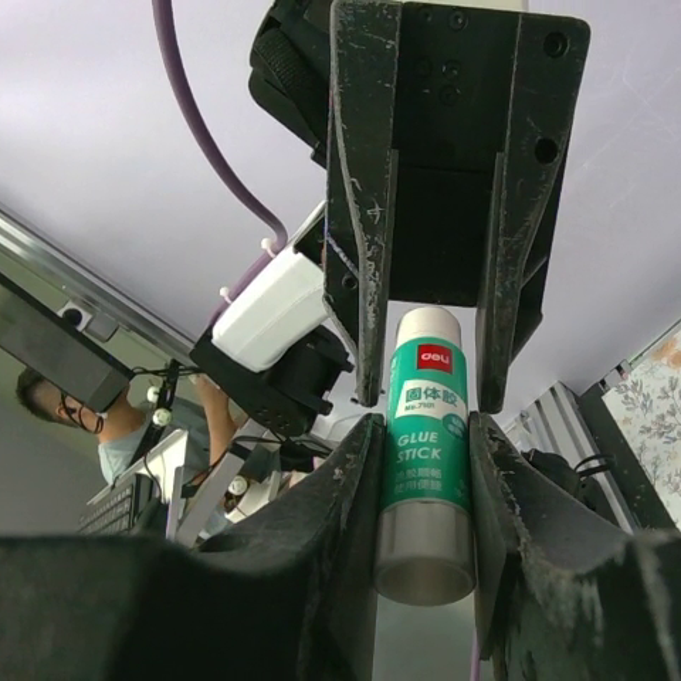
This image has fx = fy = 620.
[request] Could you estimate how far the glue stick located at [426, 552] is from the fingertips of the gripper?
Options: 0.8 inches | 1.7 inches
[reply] 1.7 inches
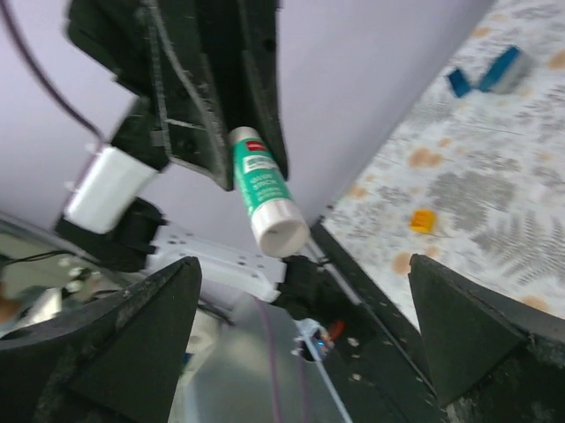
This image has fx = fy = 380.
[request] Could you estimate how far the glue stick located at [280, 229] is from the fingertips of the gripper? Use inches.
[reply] 0.8 inches
